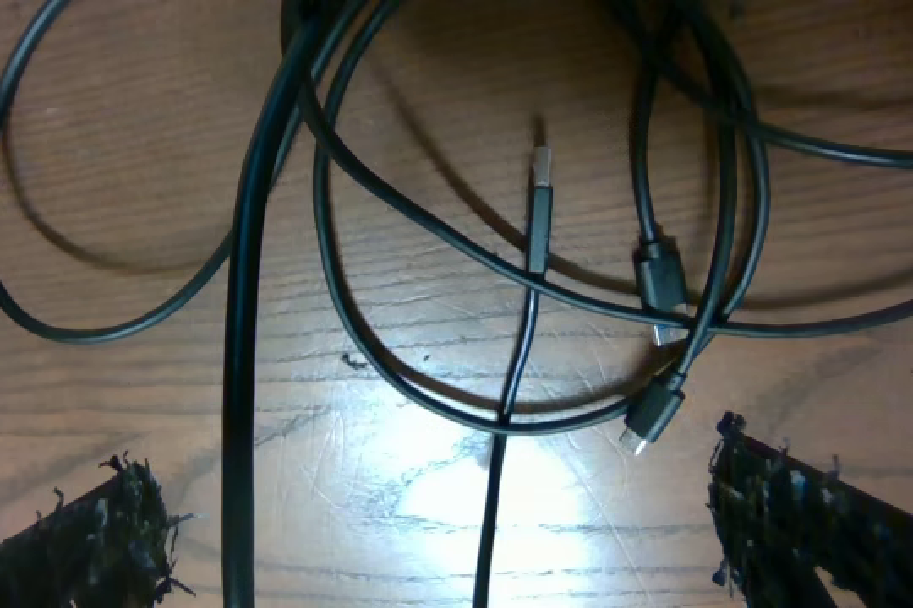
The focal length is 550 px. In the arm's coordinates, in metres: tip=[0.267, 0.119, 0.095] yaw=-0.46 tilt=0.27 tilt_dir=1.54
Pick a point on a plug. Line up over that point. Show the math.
Plug: at (660, 399)
Where the gripper would land: (456, 343)
Offset right in the picture ≈ 0.068 m
Offset up in the picture ≈ -0.013 m
Picture right, in the arm's axes = (cos(yaw), sin(yaw)) = (cos(-0.46), sin(-0.46)) = (0.896, -0.444)
Picture up, in the arm's axes = (-sin(yaw), cos(yaw)) = (0.444, 0.896)
Move = offset right · picture right + offset up · picture up = 0.068 · (0.896, -0.444) + (-0.013) · (0.444, 0.896) = (0.055, -0.042) m
Goal = tip + move = (0.267, 0.119) + (0.055, -0.042) = (0.322, 0.077) m
Length of the move = √(0.055² + (-0.042)²) = 0.069 m
Already lined up (within 0.02 m)? 0.069 ≥ 0.02, so no
